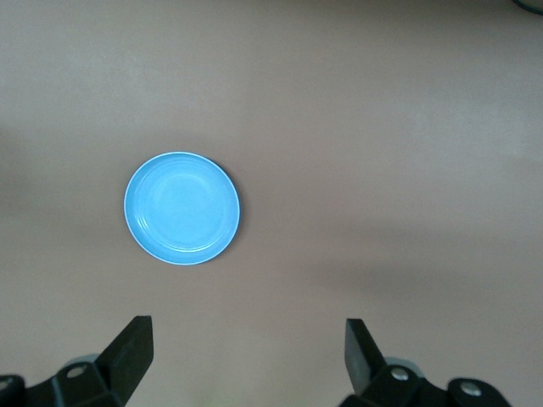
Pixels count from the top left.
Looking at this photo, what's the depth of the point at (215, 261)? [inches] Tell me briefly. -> The camera is 24 in from the point at (215, 261).
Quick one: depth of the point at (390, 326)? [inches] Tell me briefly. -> 24 in from the camera.
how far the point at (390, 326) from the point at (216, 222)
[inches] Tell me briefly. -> My estimate is 15 in.
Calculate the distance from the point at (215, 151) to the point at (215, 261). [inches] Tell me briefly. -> That's roughly 8 in.
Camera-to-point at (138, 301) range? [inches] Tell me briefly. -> The point at (138, 301) sits about 24 in away.
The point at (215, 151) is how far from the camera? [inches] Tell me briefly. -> Maybe 22 in.
